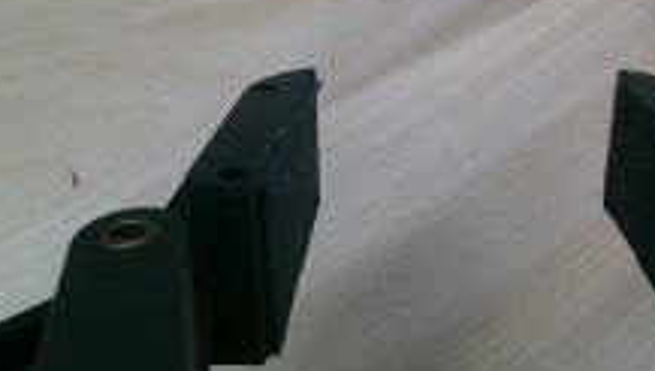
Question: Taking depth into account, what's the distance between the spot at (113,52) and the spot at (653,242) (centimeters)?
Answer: 12.2 centimetres

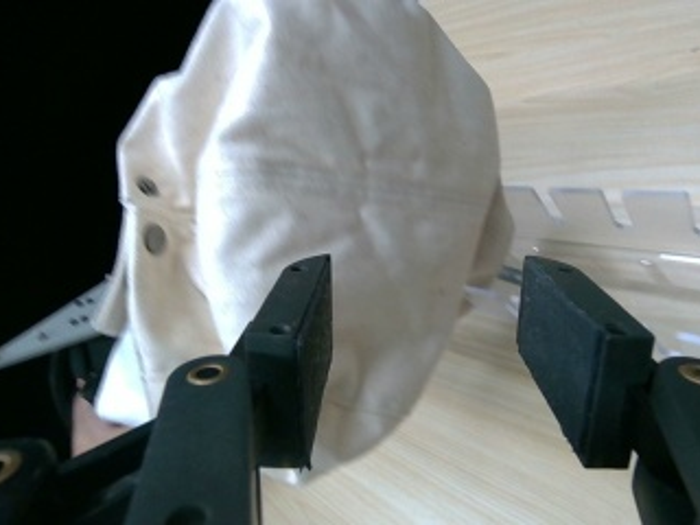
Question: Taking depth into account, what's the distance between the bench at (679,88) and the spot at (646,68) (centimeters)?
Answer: 3.1 centimetres

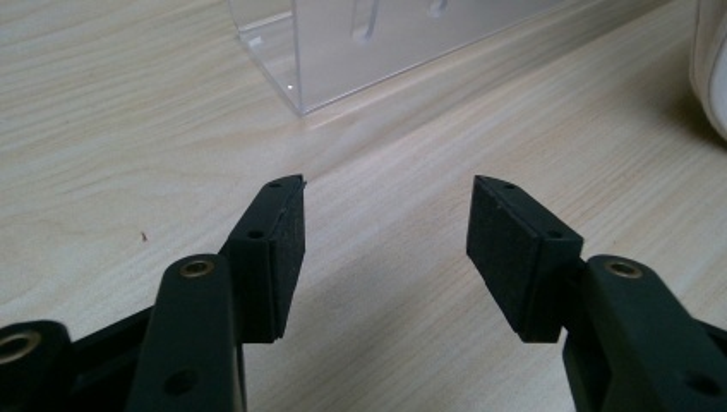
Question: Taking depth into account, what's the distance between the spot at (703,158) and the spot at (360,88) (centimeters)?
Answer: 16.3 centimetres

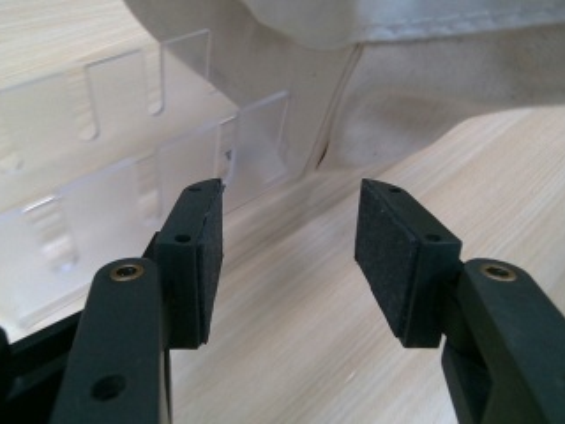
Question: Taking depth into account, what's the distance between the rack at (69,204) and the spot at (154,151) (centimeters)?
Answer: 3.5 centimetres

